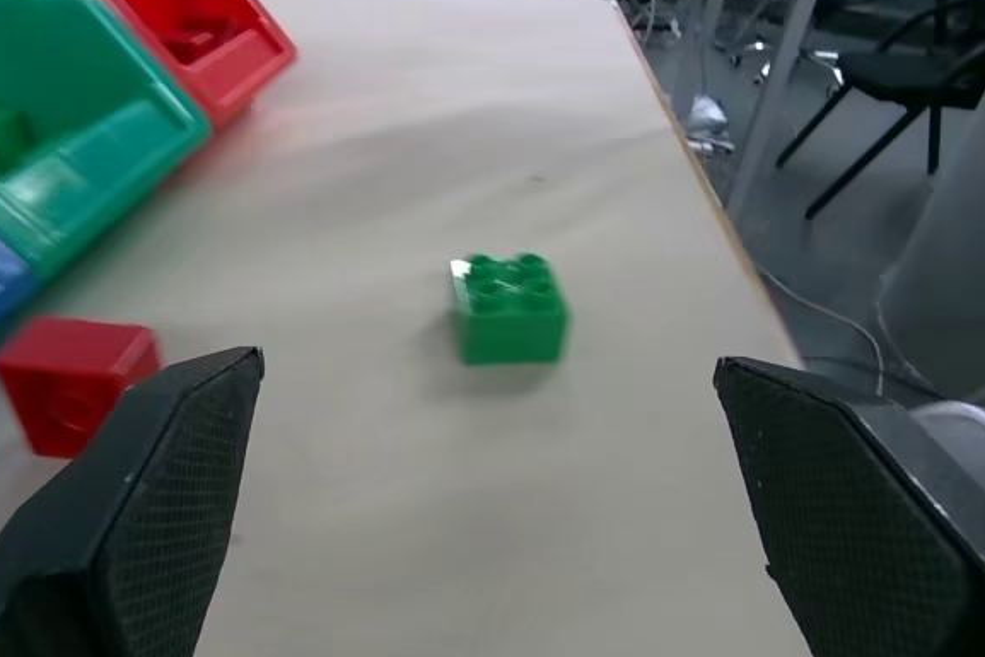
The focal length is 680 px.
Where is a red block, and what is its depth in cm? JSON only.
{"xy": [64, 371], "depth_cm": 15.4}
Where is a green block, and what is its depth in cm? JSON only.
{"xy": [507, 299], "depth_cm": 20.8}
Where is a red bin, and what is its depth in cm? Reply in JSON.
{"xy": [215, 63], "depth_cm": 31.0}
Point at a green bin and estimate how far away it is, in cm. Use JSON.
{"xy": [16, 133], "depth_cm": 28.0}
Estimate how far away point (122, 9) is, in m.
0.27
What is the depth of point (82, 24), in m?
0.26
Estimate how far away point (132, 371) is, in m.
0.16
